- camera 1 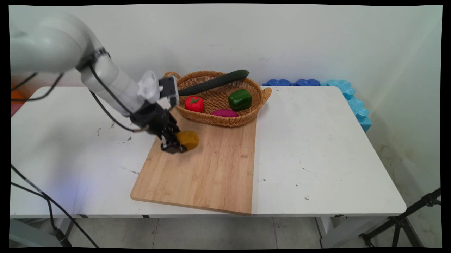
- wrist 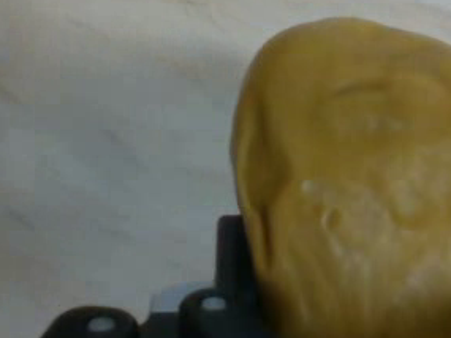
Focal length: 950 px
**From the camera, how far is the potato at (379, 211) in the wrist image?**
about 15.6 centimetres

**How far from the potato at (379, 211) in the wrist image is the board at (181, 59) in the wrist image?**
about 13.2 centimetres

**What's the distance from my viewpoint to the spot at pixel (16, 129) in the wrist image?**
about 27.6 centimetres

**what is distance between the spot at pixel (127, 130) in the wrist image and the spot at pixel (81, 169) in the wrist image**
about 1.7 centimetres

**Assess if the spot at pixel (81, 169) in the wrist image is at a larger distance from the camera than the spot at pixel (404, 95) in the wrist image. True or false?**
true

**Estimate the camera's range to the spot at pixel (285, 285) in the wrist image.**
about 15.5 centimetres

